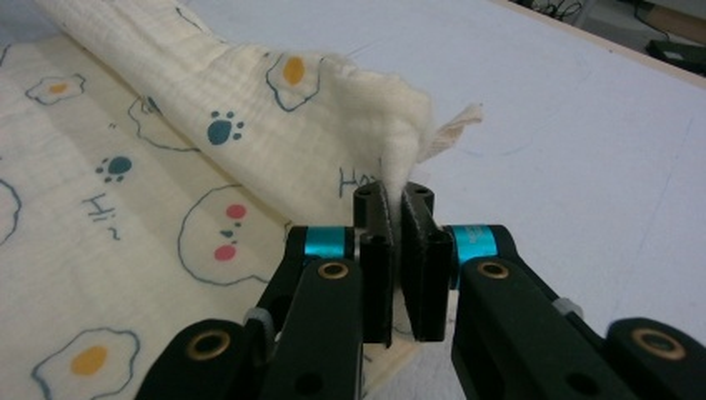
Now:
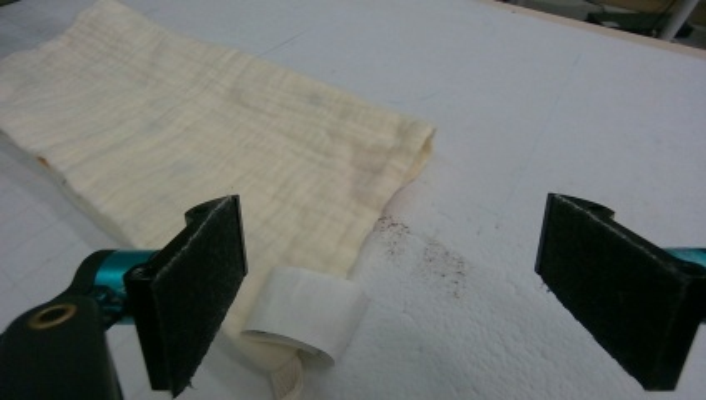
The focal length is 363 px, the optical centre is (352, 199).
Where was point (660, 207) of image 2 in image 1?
out of view
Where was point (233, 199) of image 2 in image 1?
on the gripper
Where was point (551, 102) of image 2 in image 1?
[662, 180]
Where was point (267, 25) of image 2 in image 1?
[329, 30]
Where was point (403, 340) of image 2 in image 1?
out of view
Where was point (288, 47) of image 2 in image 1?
[352, 61]
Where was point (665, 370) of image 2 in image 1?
on the gripper
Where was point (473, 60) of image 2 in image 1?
[566, 109]
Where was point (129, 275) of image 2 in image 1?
on the gripper
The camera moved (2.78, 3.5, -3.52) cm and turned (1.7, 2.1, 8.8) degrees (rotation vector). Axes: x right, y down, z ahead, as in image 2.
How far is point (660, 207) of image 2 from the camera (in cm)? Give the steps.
Same point in image 1: out of view, so can't triangulate
Depth ≈ 18.3 cm
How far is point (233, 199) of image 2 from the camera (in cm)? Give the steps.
Same point in image 1: it moves with the camera, so can't triangulate
Depth ≈ 9.9 cm
